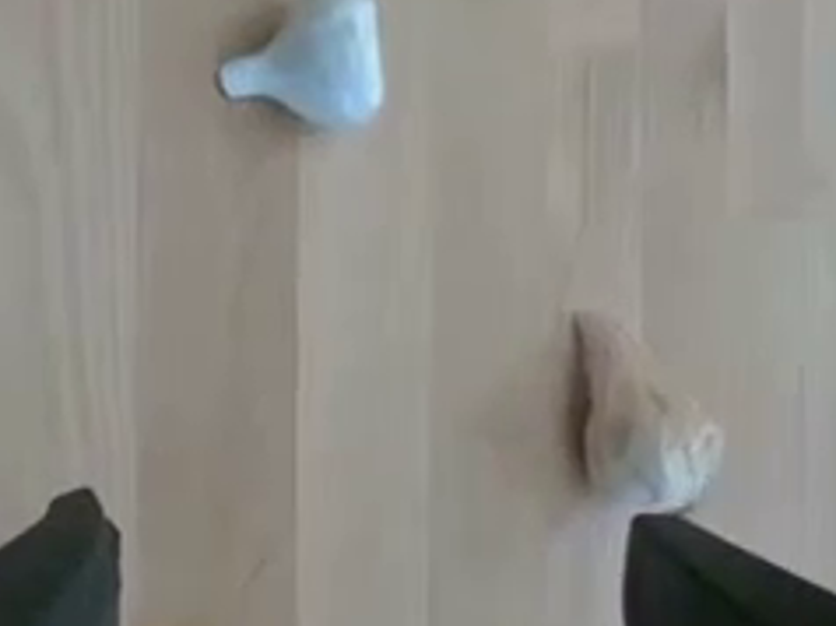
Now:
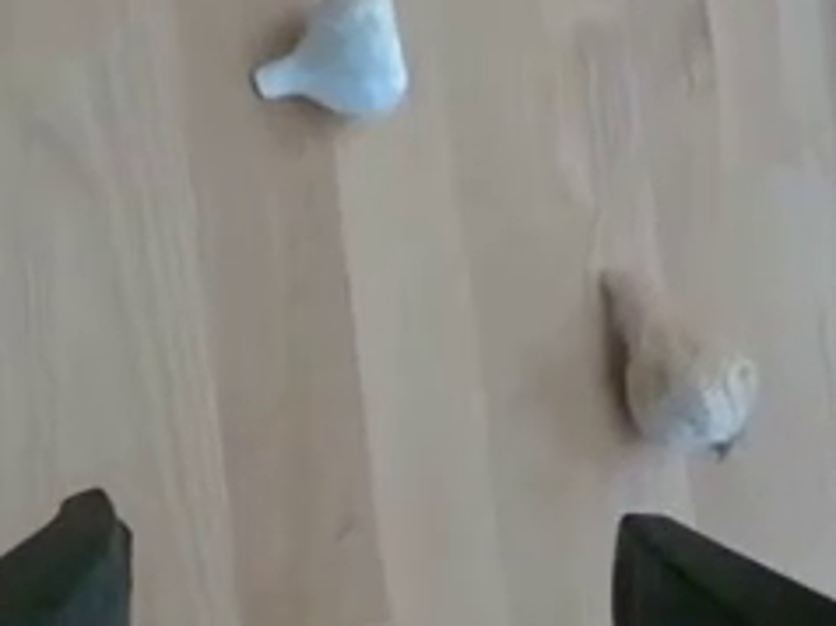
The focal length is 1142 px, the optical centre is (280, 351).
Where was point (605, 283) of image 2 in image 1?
[579, 324]
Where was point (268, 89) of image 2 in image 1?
[233, 87]
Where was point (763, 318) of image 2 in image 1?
[742, 374]
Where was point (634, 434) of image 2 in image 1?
[587, 489]
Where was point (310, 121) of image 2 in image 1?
[276, 126]
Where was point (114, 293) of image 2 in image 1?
[35, 292]
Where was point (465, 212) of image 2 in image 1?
[435, 237]
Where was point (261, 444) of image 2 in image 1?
[180, 466]
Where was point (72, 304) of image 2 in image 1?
out of view
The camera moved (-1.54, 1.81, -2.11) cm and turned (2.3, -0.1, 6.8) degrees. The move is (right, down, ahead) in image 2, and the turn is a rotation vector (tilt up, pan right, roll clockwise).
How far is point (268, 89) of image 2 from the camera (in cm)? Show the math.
In image 1: (233, 87)
Lens distortion: small
Corrected for the turn = (233, 87) rotated by (-2.3, 0.1, -6.8) degrees = (207, 142)
Disparity in x = 207 − 268 = -61 px
Pixels from centre = 207 − 280 = -73 px
Depth = (focal length × move right − pixels from centre × move ahead) / disparity = (1142 × (-1.54) − (-73) × (-2.11)) / (-61) = (-1758.68 − 154.03) / (-61) = -1912.71 / (-61) = 31.4 cm
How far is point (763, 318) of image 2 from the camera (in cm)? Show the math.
In image 1: (742, 374)
Lens distortion: small
Corrected for the turn = (742, 374) rotated by (-2.3, 0.1, -6.8) degrees = (747, 365)
Disparity in y = 365 − 318 = 47 px
Pixels from centre = 365 − 351 = 14 px
Depth = (focal length × move down − pixels from centre × move ahead) / disparity = (1142 × 1.81 − 14 × (-2.11)) / 47 = (2067.02 − (-29.54)) / 47 = 2096.56 / 47 = 44.6 cm
